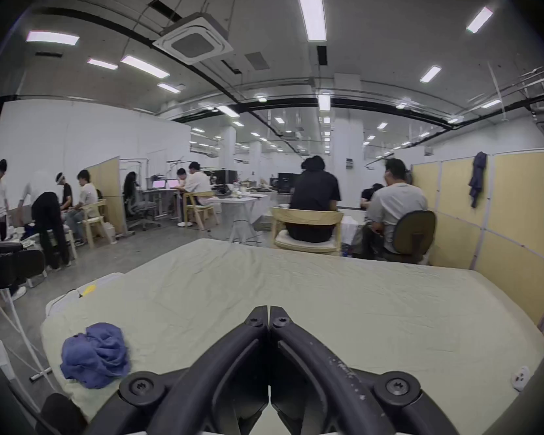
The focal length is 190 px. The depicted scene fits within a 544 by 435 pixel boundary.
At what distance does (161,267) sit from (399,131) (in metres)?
8.91

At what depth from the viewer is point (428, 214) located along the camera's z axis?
1.04 metres

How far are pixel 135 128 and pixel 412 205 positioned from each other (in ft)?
19.84

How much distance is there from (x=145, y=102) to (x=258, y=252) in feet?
30.14

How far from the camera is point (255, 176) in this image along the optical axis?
794.8cm

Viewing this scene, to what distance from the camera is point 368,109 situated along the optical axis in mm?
4926

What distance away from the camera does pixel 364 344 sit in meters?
0.39

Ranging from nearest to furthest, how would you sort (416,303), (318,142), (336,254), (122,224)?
(416,303), (336,254), (122,224), (318,142)

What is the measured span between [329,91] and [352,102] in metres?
1.10

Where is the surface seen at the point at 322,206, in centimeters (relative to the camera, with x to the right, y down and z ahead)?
(37.4, -8.0, 133.3)

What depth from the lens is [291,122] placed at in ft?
24.36

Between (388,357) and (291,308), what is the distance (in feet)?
1.13

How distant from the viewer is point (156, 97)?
5933 millimetres

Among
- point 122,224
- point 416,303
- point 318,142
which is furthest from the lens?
point 318,142

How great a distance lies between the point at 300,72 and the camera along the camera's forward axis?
5.25 metres

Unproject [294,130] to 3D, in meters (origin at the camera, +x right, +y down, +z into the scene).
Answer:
(0.954, -3.816, 7.541)

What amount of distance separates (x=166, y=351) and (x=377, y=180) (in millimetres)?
7686

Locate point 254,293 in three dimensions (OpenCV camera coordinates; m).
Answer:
(-0.065, 0.281, 0.644)

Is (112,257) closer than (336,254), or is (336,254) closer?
(336,254)

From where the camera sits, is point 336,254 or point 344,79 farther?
point 344,79

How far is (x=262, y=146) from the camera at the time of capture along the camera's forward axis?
805.9 centimetres

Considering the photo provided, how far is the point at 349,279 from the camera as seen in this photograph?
74.7cm

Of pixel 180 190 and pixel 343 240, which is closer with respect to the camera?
pixel 343 240
